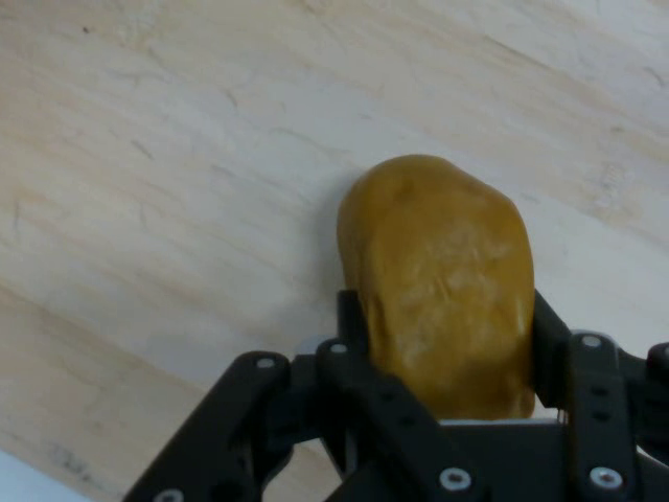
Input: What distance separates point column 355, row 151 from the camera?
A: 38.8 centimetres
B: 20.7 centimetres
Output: B
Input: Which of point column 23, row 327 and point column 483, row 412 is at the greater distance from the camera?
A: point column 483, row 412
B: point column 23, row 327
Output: B
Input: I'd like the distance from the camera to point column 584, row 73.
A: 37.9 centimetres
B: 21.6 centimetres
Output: B
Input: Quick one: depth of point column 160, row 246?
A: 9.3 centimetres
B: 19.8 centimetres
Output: B
